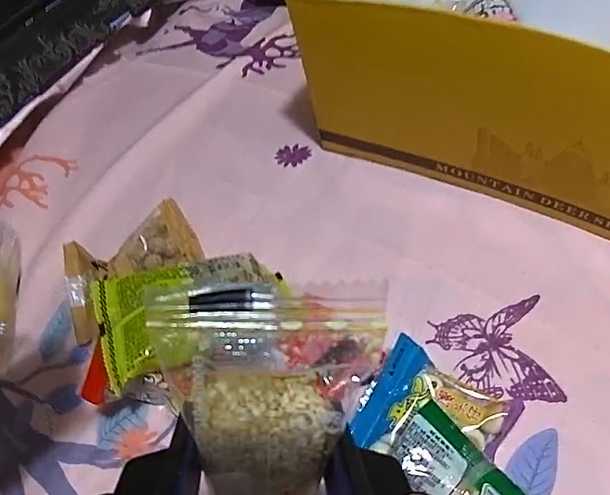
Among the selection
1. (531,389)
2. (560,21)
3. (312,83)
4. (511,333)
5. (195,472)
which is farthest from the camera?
(560,21)

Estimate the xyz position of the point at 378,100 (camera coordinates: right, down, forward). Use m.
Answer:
(0.045, -0.090, 0.285)

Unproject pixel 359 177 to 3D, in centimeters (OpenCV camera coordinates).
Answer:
(3.7, -4.7, 32.5)

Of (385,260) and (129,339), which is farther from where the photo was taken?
(385,260)

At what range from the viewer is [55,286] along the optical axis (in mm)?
317

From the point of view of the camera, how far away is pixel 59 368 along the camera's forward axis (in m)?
0.271

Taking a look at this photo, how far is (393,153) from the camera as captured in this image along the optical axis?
12.33 inches

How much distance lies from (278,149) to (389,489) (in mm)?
306

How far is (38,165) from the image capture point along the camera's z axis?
399 mm

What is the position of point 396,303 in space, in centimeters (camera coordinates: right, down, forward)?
(5.0, 3.0, 25.9)

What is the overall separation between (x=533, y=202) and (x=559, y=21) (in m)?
0.226

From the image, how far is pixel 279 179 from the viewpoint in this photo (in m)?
0.339

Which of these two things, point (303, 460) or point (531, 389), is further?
point (531, 389)

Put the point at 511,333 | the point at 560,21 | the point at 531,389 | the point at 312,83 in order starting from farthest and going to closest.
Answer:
the point at 560,21 → the point at 312,83 → the point at 511,333 → the point at 531,389

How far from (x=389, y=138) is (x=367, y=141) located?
1.8 centimetres

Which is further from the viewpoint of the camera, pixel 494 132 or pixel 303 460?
pixel 494 132

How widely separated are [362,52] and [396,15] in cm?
3.7

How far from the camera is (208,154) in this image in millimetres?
374

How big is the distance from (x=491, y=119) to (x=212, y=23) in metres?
0.412

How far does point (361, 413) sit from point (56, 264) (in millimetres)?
255

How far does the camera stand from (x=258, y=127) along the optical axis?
0.384 meters

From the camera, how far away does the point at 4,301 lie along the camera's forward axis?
0.139 meters

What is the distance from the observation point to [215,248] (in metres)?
0.309
